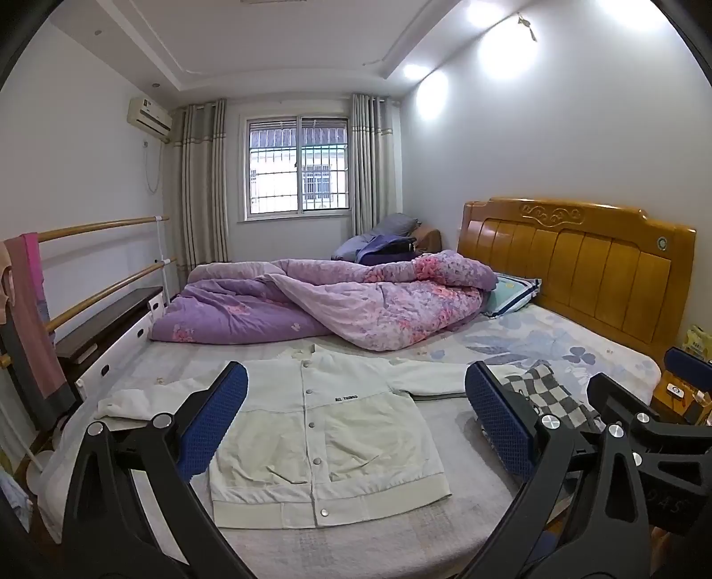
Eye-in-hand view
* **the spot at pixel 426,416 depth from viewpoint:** 0.65 metres
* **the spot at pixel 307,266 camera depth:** 1.55 metres
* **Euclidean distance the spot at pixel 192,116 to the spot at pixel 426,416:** 3.90 metres
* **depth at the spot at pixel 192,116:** 2.51 metres
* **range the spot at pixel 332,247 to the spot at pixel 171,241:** 2.13 metres
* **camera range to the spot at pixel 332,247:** 3.50 metres
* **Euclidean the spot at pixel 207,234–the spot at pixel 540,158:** 3.44 metres
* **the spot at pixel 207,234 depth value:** 2.98 metres
